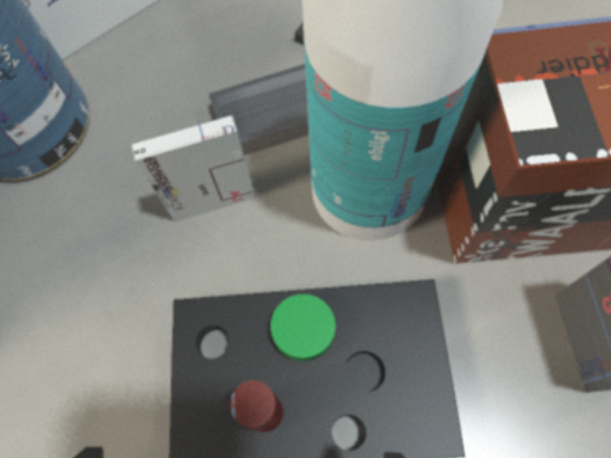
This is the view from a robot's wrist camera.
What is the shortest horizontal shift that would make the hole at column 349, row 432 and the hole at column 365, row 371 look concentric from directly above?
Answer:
2.5 centimeters
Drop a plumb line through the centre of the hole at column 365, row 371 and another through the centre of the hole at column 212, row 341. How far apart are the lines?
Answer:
6.8 centimeters
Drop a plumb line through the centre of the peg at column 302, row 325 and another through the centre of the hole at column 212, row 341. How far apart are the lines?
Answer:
4.1 centimeters
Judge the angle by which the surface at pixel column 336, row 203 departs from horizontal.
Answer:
90 deg
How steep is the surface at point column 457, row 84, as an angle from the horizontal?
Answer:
90 deg
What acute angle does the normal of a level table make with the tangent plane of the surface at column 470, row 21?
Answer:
25 deg
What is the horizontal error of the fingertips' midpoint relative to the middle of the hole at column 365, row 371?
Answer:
5.3 centimeters
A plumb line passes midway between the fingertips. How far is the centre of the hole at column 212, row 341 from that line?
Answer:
5.3 centimeters
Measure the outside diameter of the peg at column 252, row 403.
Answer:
1.6 centimeters
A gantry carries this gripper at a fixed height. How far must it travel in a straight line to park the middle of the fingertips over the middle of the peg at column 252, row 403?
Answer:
1.7 centimeters
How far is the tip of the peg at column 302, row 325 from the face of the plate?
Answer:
0.9 centimeters
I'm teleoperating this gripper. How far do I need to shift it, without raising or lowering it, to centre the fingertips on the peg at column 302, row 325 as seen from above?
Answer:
5.4 centimeters
